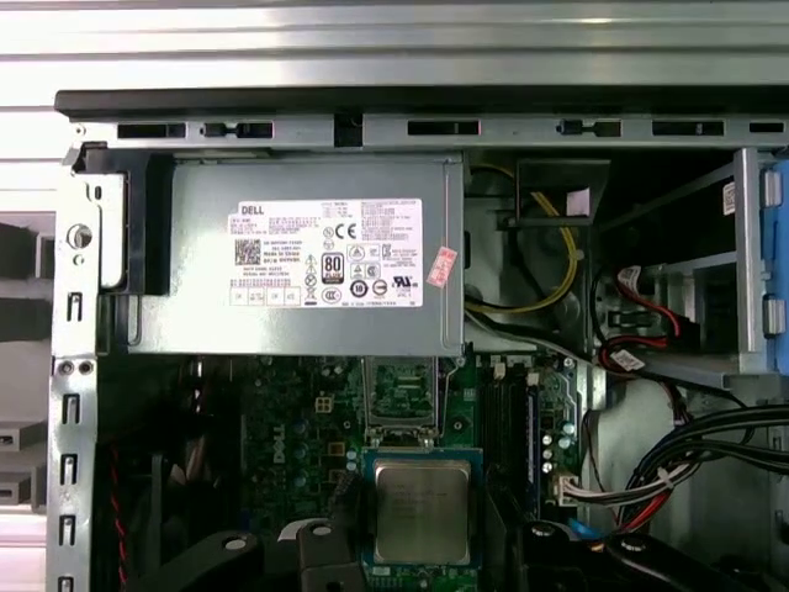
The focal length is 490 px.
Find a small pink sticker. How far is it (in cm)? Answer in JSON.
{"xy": [443, 264], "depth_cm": 19.2}
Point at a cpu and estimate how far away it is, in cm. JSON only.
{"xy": [422, 511], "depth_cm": 15.0}
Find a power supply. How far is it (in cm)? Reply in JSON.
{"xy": [199, 321], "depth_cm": 19.5}
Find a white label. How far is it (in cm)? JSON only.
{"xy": [327, 253], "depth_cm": 19.4}
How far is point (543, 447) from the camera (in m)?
0.320
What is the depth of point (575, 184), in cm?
19.5
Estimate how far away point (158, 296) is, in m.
0.195
